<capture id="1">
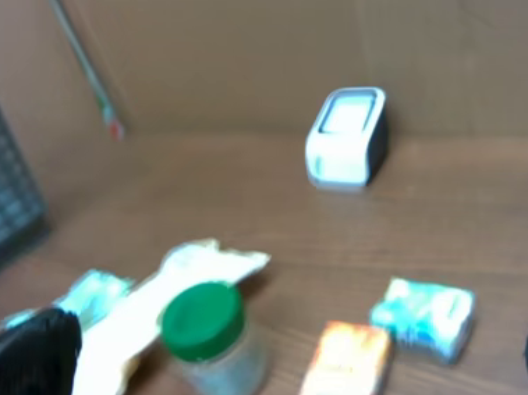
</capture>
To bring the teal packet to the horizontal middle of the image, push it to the left.
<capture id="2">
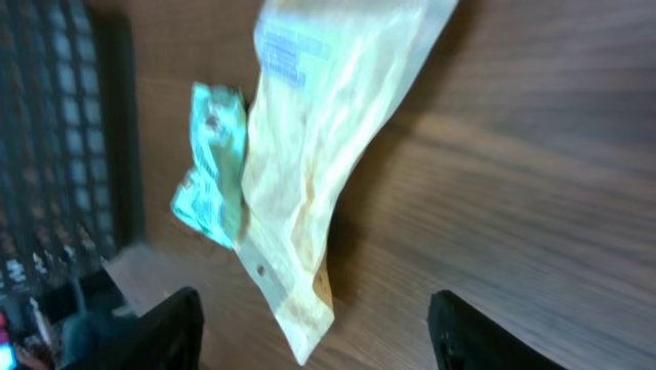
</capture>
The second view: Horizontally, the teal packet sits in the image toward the left.
